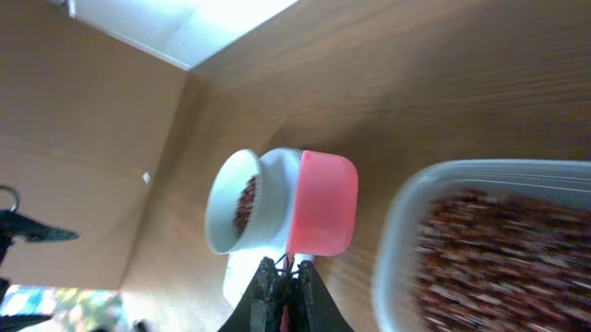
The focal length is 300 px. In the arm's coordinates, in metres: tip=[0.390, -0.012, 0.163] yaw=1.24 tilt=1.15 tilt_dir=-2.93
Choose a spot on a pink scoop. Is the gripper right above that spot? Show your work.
Pink scoop: pixel (325, 203)
Spot straight below the gripper: (459, 293)
Offset right in the picture ≈ 0.008 m, after correcting for the viewing angle (in raw pixels, the point is left of the landing spot)
Offset up in the picture ≈ 0.024 m
Picture right, in the arm's axes = (cos(yaw), sin(yaw)) = (cos(1.24), sin(1.24)) = (0.325, 0.946)
Picture up, in the arm's axes = (-sin(yaw), cos(yaw)) = (-0.946, 0.325)
Move = offset right × picture right + offset up × picture up = 0.008 × (0.325, 0.946) + 0.024 × (-0.946, 0.325) = (-0.020, 0.015) m
New position = tip + move = (0.390, -0.012) + (-0.020, 0.015) = (0.370, 0.003) m
Distance to move = √((-0.020)² + 0.015²) = 0.025 m
Lined up (within 0.02 m)? 0.025 ≥ 0.02, so no
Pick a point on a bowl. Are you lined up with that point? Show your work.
Bowl: pixel (243, 166)
Spot straight below the gripper: (459, 293)
Offset right in the picture ≈ -0.223 m
Offset up in the picture ≈ 0.158 m
Picture right, in the arm's axes = (cos(yaw), sin(yaw)) = (cos(1.24), sin(1.24)) = (0.325, 0.946)
Picture up, in the arm's axes = (-sin(yaw), cos(yaw)) = (-0.946, 0.325)
Move = offset right × picture right + offset up × picture up = -0.223 × (0.325, 0.946) + 0.158 × (-0.946, 0.325) = (-0.222, -0.160) m
New position = tip + move = (0.390, -0.012) + (-0.222, -0.160) = (0.168, -0.172) m
Distance to move = √((-0.222)² + (-0.160)²) = 0.274 m
Lined up (within 0.02 m)? 0.274 ≥ 0.02, so no
